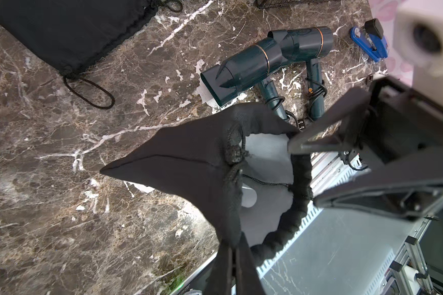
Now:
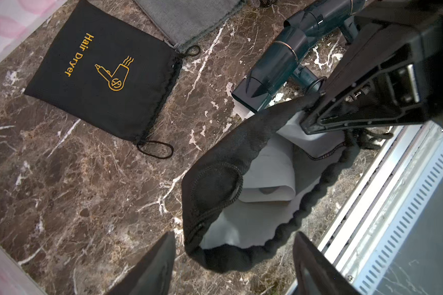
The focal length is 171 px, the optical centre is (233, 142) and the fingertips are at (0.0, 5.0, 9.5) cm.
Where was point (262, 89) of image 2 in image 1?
[232, 83]
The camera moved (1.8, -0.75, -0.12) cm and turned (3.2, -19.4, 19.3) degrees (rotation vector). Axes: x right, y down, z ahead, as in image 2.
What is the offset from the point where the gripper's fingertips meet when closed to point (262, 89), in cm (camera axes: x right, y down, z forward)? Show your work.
Same point in image 1: (232, 83)
Lens distortion: small
Without the rotation = (232, 83) rotated by (-3.2, 19.4, -19.3) degrees = (272, 85)
Parallax in x = 272 - 262 = 10 px
Pixels from centre = 272 - 233 = 39 px
Depth = (focal length × move right - pixels from centre × move ahead) / parallax = (171 × 1.8 - 39 × (-0.12)) / 10 = (307.8 - (-4.68)) / 10 = 312.48 / 10 = 31.2 cm
Right of the camera ≈ 5.5 cm
Down from the camera ≈ -9.2 cm
From the fingertips = (right, down, depth) - fingertips = (5.5, -9.2, 31.2) - (0.0, 5.0, 9.5) = (5.5, -14.2, 21.7) cm
Would closing now pinch that exact spot? no
